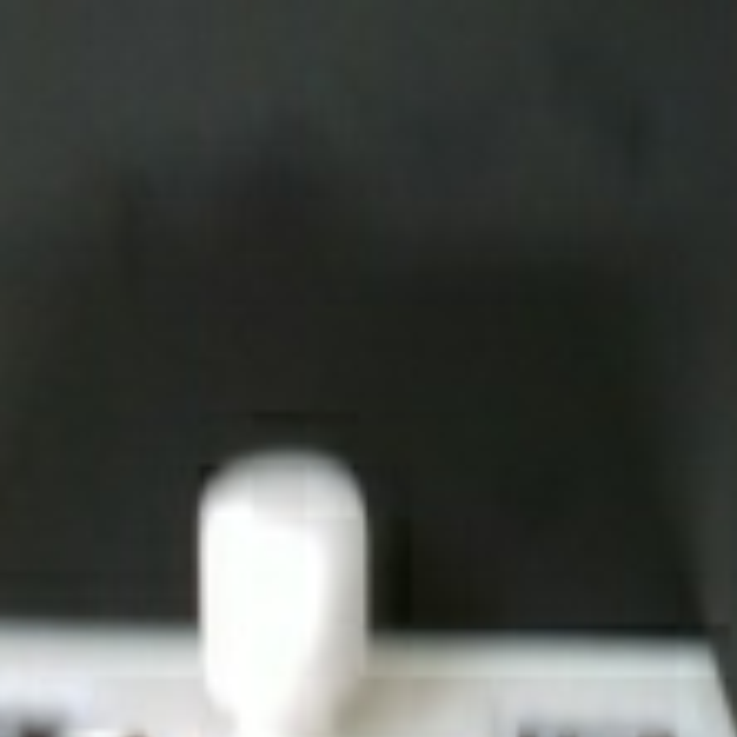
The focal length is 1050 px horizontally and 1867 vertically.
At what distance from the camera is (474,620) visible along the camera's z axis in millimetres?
147

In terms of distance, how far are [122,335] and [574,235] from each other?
0.061 metres

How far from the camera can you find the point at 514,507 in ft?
0.473

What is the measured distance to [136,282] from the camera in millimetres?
147

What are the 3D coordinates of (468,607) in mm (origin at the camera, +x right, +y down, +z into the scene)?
(14, 19, 147)

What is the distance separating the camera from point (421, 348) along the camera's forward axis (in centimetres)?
14.3

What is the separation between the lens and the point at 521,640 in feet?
0.482

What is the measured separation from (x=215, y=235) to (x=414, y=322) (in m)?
0.027

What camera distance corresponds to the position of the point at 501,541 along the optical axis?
0.145m

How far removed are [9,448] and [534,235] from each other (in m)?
0.073

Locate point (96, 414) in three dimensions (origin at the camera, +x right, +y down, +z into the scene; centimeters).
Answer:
(-3.6, 0.3, 15.0)

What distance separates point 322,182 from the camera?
14.2 cm

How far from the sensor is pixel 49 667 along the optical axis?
149mm

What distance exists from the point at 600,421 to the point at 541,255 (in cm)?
1.5

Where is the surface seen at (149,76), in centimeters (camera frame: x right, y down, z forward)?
(-2.8, -2.2, 14.3)

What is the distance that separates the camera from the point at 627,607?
14.4 cm

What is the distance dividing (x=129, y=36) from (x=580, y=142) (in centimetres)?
5.9
